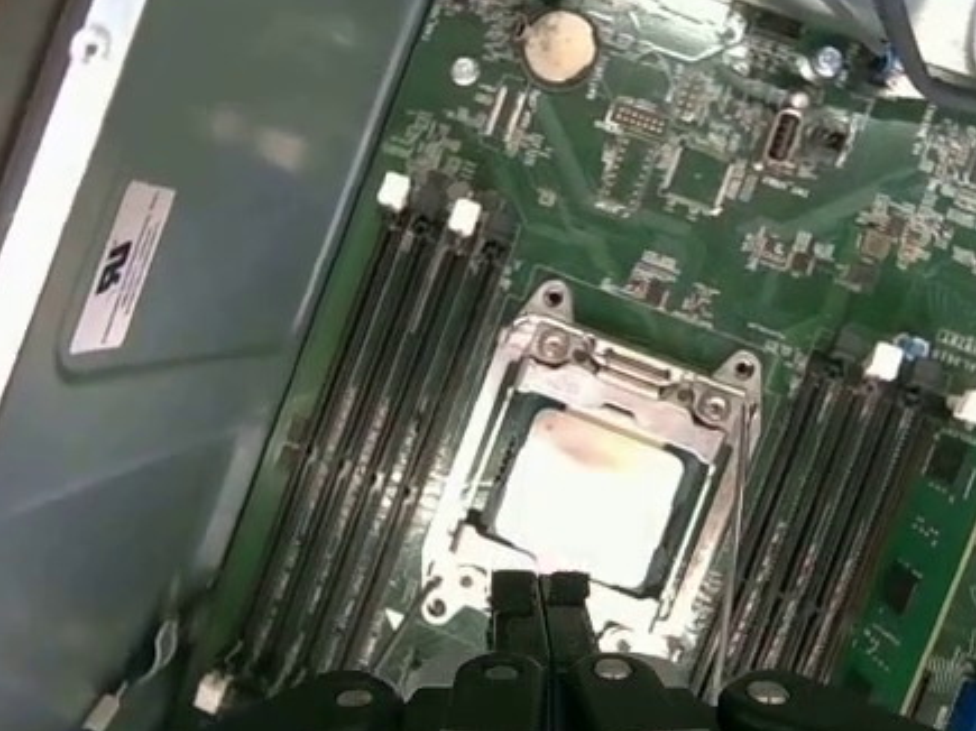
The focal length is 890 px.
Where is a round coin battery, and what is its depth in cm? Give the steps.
Pixel: (557, 48)
Edges: (525, 64), (595, 29)
Apparent size = sqrt((595 - 525)^2 + (64 - 29)^2) = 78 px
Actual size: about 2.2 cm
Depth = focal length * actual size / apparent size = 890 * 2.2 / 78 = 25.1 cm
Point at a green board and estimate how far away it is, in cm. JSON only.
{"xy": [721, 205], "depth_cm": 24.7}
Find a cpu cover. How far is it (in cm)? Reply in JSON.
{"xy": [624, 377], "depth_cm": 24.3}
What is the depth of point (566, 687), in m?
0.12
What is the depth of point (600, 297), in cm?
25.0
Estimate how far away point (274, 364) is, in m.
0.24
